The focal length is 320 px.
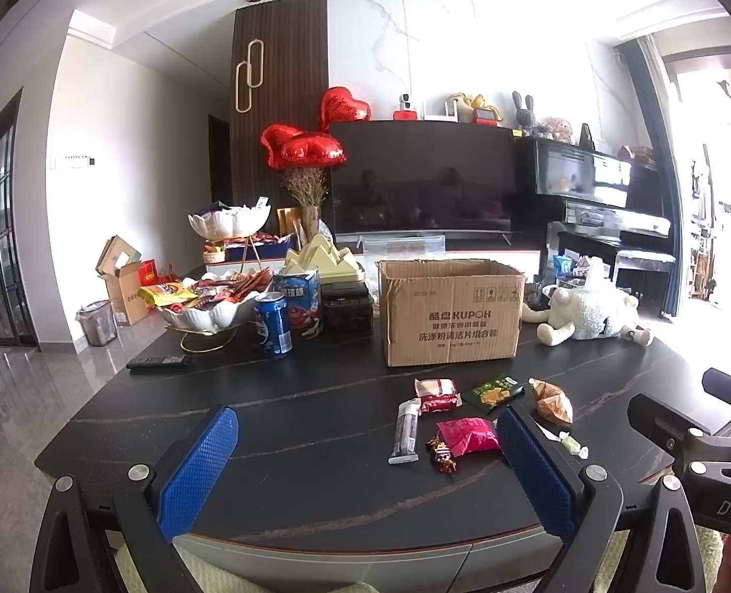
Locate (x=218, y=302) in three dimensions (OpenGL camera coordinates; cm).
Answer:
(-29.1, -0.8, -57.3)

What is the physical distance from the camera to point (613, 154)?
1.740 meters

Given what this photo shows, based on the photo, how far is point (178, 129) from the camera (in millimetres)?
2634

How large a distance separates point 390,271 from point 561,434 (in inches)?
16.56

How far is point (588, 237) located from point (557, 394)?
6.311ft

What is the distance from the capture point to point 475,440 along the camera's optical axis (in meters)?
0.314

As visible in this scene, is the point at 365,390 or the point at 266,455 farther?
the point at 365,390

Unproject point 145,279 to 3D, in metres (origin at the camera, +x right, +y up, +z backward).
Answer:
(-1.802, 0.171, -2.117)

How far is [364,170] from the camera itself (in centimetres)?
179.4

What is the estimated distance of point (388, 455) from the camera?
33.1cm

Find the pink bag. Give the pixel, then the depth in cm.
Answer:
(468, 436), 31.4 cm

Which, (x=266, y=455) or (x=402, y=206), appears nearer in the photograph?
(x=266, y=455)

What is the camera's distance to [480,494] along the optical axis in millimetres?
263

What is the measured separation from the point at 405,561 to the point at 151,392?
0.490 m

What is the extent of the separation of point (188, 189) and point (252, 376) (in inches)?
134.20

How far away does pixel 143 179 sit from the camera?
220.5cm

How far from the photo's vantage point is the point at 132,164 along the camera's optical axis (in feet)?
6.613

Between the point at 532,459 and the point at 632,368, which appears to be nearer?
the point at 532,459

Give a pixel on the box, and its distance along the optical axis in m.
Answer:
(450,313), 0.485 m
